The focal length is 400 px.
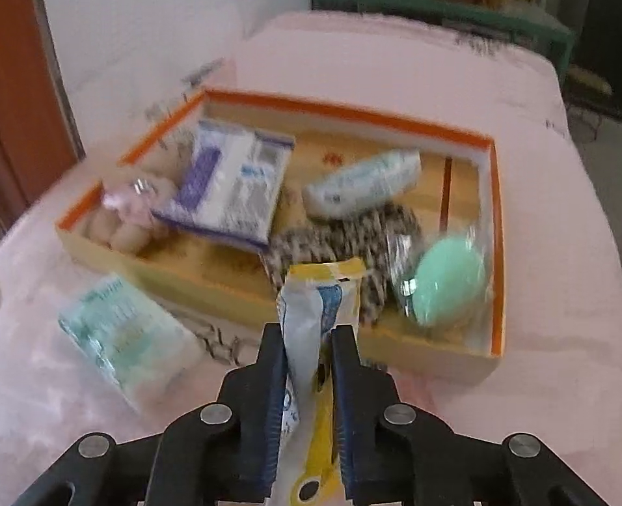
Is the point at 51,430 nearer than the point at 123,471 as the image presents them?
No

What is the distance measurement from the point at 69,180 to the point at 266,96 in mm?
215

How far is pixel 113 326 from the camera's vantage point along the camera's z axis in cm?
20.2

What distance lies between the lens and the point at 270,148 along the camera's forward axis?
295 mm

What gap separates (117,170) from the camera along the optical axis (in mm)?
279

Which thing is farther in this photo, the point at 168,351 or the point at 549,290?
the point at 549,290

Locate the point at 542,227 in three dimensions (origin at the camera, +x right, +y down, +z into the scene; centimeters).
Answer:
(19.8, -2.0, 30.2)

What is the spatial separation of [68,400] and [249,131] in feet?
0.754

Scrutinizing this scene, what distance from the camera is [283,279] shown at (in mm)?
227

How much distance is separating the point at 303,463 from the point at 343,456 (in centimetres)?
4.7

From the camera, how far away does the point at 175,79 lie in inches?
20.16

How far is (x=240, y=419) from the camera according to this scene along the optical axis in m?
0.079

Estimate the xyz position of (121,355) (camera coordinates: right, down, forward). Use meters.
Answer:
(-0.099, 0.055, 0.191)

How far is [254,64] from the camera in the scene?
52.2 cm

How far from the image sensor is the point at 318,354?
4.28 inches

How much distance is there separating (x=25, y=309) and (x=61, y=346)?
5.2 cm

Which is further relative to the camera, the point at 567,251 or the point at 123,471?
the point at 567,251

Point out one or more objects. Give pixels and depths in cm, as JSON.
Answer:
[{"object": "orange-rimmed cardboard box", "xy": [498, 242], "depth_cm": 25.0}, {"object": "pale green tissue pack", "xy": [131, 340], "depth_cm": 19.7}, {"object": "leopard-print cloth", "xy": [339, 242], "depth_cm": 24.9}, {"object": "yellow-and-white tissue pack", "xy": [319, 301], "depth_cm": 11.0}, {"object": "mint-green puff", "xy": [449, 281], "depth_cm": 21.4}, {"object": "purple-white pack", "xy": [228, 183], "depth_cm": 26.3}]
